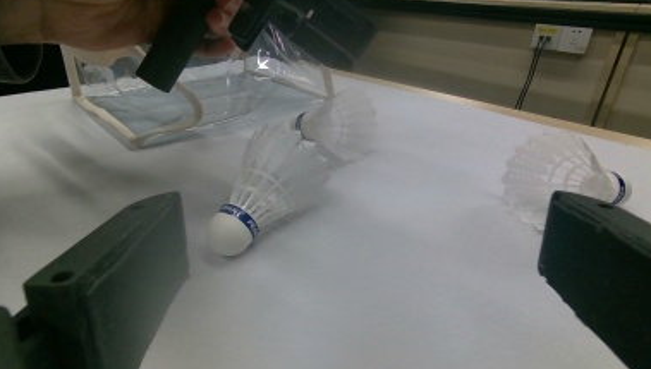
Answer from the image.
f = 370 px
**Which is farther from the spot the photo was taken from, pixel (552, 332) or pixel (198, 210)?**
That's pixel (198, 210).

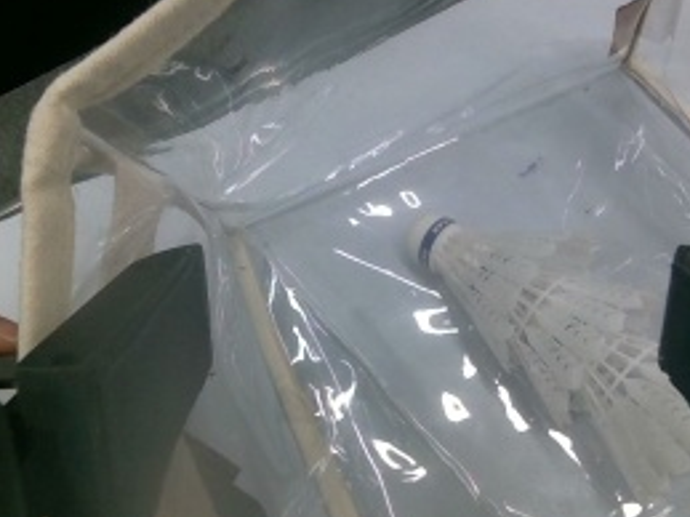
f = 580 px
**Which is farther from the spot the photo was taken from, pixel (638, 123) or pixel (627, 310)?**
That's pixel (638, 123).

